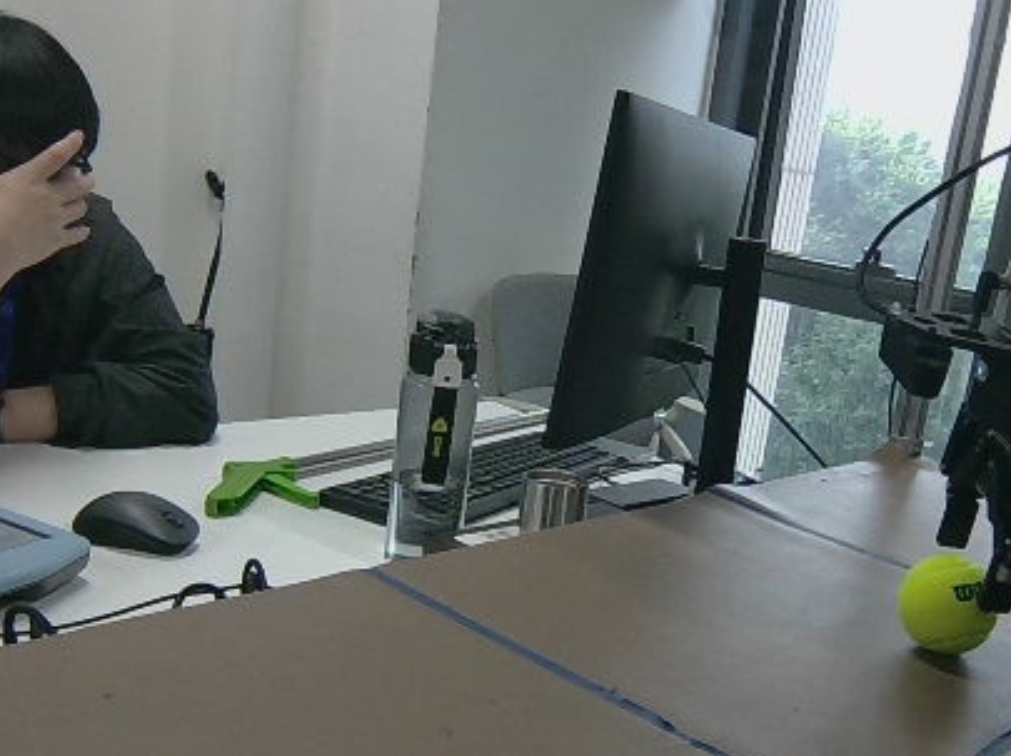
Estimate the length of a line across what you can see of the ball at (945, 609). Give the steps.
True size ≈ 6.7 cm
Opposite edges: (931, 556), (957, 653)
Size in pixels = √((957 - 931)² + (653 - 556)²) = 100 px
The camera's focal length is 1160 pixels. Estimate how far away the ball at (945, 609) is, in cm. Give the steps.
Distance from the camera = focal length × true size / size in pixels = 1160 × 6.7 / 100 = 77.7 cm
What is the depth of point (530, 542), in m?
0.888
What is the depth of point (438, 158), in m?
2.310
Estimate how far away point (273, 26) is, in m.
2.422
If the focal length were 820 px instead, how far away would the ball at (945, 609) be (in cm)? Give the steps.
Distance from the camera = focal length × true size / size in pixels = 820 × 6.7 / 100 = 54.9 cm
